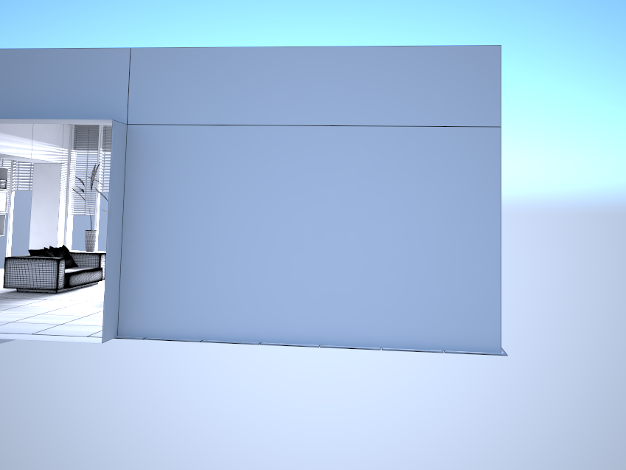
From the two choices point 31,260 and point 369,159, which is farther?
point 31,260

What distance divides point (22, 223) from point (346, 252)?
652 inches

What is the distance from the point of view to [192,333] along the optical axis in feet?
22.5

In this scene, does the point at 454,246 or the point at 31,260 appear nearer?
the point at 454,246

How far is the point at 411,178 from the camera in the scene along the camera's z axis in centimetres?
653

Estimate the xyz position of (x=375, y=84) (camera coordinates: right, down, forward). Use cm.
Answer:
(64, -154, 654)

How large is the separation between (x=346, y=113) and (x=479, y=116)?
1347mm

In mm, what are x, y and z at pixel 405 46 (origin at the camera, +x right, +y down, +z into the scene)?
(954, -1921, 6491)

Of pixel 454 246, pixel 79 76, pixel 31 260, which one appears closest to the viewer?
pixel 454 246

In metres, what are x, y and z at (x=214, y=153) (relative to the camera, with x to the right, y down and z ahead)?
(-1.03, -0.85, 6.77)

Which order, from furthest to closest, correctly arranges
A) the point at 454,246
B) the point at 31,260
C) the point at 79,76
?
the point at 31,260, the point at 79,76, the point at 454,246

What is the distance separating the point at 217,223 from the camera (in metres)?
6.79

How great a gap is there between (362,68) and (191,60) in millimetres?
1824

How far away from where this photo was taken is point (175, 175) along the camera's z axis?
22.4 feet

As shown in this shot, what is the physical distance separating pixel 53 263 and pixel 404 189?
6090 mm

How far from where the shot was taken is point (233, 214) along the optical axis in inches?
266

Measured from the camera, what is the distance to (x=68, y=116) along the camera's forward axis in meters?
6.96

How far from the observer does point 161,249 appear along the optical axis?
6.87 metres

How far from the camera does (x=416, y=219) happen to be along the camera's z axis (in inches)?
257

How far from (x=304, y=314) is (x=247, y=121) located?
207cm

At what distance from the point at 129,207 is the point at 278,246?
1644 millimetres

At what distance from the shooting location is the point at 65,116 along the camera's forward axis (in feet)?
22.9
